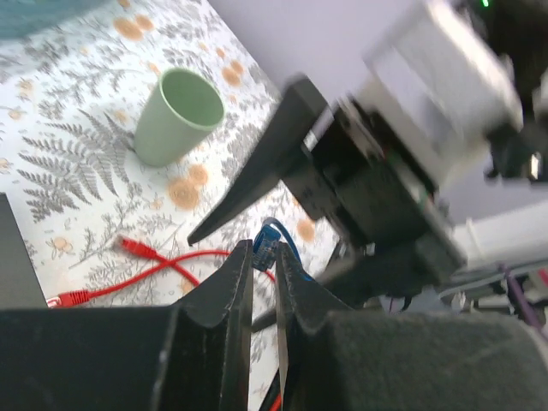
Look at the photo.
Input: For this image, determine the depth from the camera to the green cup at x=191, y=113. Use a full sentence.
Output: The range from the camera to the green cup at x=191, y=113 is 398 mm.
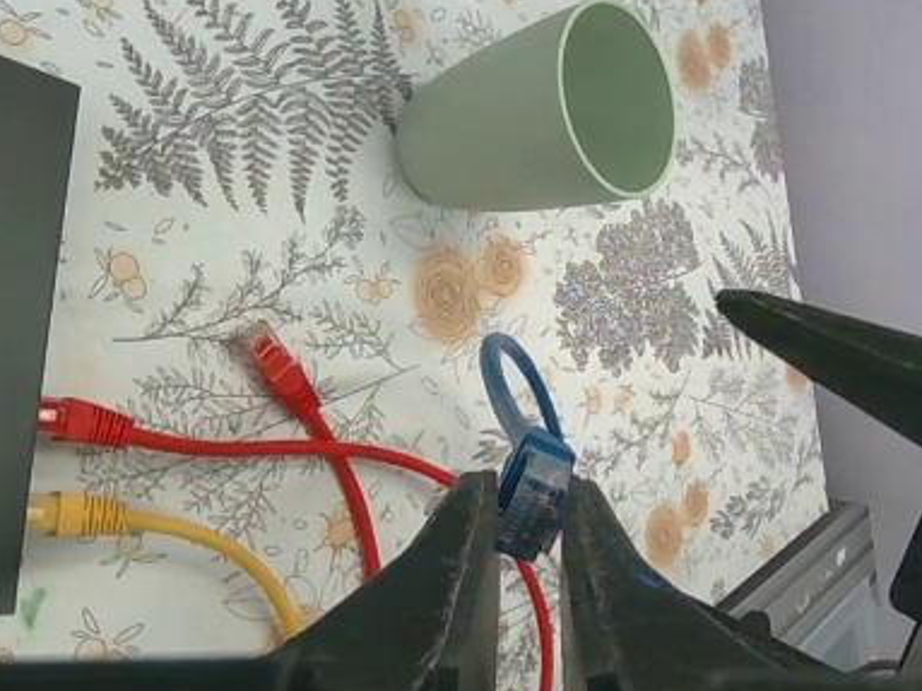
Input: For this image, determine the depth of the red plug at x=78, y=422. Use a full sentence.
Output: The range from the camera to the red plug at x=78, y=422 is 287 mm.
